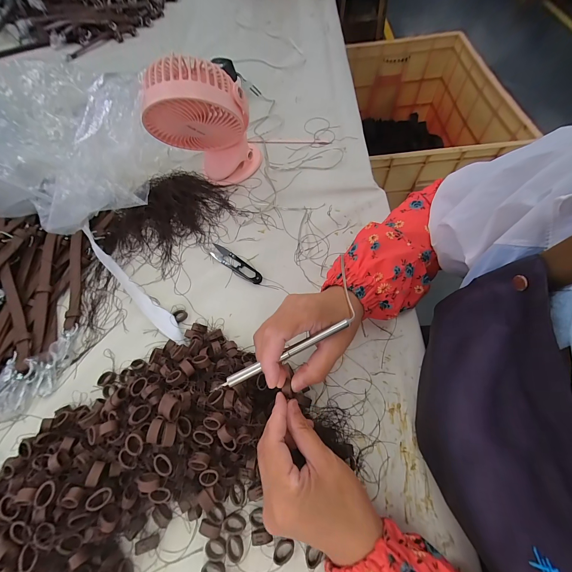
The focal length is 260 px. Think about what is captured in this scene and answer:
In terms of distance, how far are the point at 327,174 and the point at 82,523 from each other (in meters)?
0.539

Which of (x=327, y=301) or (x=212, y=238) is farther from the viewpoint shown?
(x=212, y=238)

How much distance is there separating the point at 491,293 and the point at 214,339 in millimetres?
299

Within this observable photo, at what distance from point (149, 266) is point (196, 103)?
0.238 meters

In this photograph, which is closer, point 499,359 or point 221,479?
point 499,359

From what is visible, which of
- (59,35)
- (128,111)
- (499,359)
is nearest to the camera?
(499,359)

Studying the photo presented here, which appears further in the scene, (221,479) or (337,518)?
(221,479)

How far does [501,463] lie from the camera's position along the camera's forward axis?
0.619 ft

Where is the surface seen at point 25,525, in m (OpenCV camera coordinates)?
(-0.235, 0.216, 0.238)

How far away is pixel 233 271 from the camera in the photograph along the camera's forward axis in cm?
39.6

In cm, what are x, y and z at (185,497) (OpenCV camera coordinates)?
(-9.9, 20.8, 25.9)

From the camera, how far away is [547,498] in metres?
0.160

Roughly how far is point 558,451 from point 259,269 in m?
0.337

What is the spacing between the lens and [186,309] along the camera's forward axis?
1.240 ft

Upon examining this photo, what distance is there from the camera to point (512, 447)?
0.183 meters

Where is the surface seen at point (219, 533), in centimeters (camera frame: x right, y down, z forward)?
(-6.6, 24.5, 26.1)

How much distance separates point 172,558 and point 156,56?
0.996 meters

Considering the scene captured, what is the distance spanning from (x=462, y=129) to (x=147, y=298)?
1.505 m

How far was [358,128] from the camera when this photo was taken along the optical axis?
478 mm

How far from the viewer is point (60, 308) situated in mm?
394

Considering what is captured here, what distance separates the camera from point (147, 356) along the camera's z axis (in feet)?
1.162

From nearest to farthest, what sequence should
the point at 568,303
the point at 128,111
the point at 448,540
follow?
the point at 568,303 → the point at 448,540 → the point at 128,111

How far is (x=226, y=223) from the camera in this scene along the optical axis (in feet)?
1.443
